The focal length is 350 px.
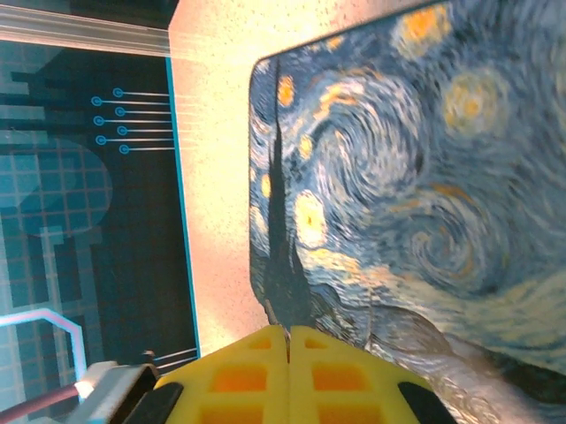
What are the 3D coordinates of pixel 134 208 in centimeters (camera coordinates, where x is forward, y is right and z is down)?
(68.5, -29.6, -1.3)

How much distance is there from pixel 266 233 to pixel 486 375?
0.116 meters

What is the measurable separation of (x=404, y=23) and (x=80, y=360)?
75.9cm

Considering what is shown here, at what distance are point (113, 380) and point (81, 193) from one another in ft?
1.875

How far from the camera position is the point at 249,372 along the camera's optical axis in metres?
0.072

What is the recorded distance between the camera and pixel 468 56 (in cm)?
7.7

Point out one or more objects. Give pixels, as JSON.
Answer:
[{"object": "key", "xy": [271, 314]}]

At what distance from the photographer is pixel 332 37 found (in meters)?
0.118

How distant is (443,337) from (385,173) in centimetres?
4.8

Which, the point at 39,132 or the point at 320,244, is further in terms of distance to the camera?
the point at 39,132

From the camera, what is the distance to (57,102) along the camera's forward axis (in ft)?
2.034

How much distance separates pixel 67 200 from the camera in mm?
630

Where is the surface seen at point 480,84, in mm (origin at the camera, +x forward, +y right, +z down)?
(75, 43, -29)

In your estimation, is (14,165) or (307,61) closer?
(307,61)

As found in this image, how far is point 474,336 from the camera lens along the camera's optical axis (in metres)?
0.083

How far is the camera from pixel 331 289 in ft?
0.435

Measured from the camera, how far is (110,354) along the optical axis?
2.183 ft

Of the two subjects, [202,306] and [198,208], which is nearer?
[198,208]
